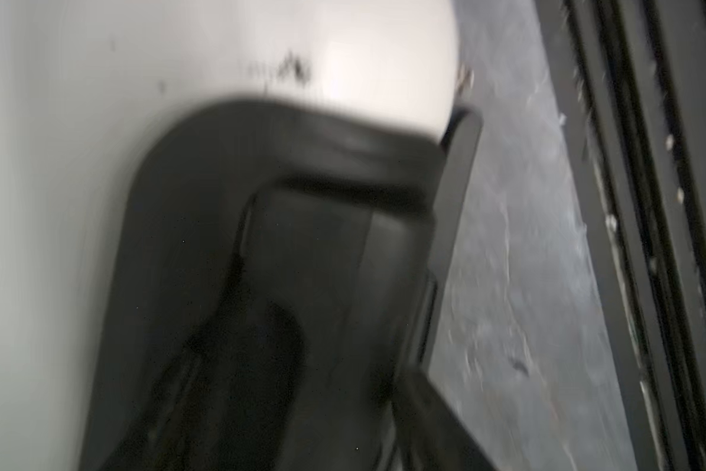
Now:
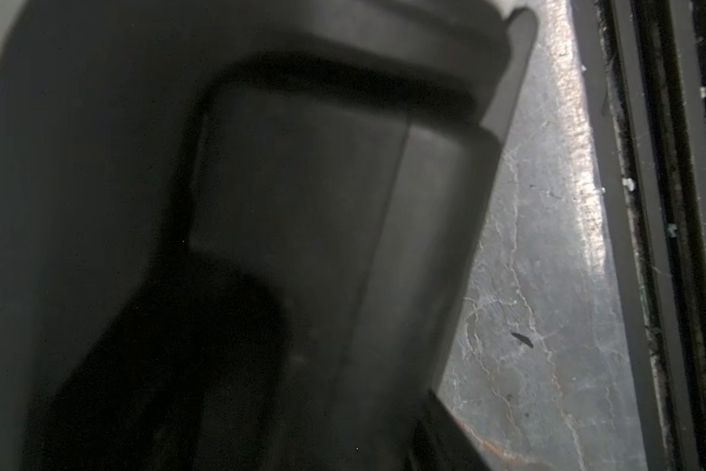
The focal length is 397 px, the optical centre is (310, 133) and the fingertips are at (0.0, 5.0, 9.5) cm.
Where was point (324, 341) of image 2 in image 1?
[324, 346]
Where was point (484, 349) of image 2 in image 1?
[483, 375]
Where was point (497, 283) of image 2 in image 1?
[493, 313]
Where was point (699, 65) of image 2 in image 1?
[665, 118]
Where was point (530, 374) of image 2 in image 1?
[527, 400]
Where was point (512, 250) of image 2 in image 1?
[506, 283]
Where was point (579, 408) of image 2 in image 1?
[575, 434]
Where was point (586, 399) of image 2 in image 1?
[581, 426]
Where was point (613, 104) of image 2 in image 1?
[592, 151]
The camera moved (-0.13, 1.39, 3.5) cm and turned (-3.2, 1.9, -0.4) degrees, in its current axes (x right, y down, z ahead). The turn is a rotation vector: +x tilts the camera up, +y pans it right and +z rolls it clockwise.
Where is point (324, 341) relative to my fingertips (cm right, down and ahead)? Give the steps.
Match in image 1: (324, 346)
Lens distortion: small, but non-square pixels can throw off triangulation
Estimated depth ≈ 5.8 cm
Right of the camera ≈ 0.2 cm
Down from the camera ≈ 2.8 cm
Offset = (right, down, depth) − fingertips = (0.2, 2.8, 5.8) − (0.0, 5.0, 9.5) = (0.2, -2.2, -3.7) cm
Between the fingers? no
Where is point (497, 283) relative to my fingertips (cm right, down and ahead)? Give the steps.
Match in image 1: (493, 313)
Lens distortion: small
Without the rotation = (493, 313) rotated by (3.2, -1.9, 0.4) degrees = (472, 286)
Disparity in x = 472 − 497 = -25 px
Pixels from centre = 472 − 310 = 162 px
Depth = (focal length × move right − pixels from centre × move ahead) ÷ disparity = (397 × (-0.13) − 162 × 3.5) ÷ (-25) = (-51.61 − 567) ÷ (-25) = -618.61 ÷ (-25) = 24.7 cm
Right of the camera ≈ 11.7 cm
Down from the camera ≈ 8.8 cm
Offset = (right, down, depth) − fingertips = (11.7, 8.8, 24.7) − (0.0, 5.0, 9.5) = (11.7, 3.8, 15.2) cm
Between the fingers? no
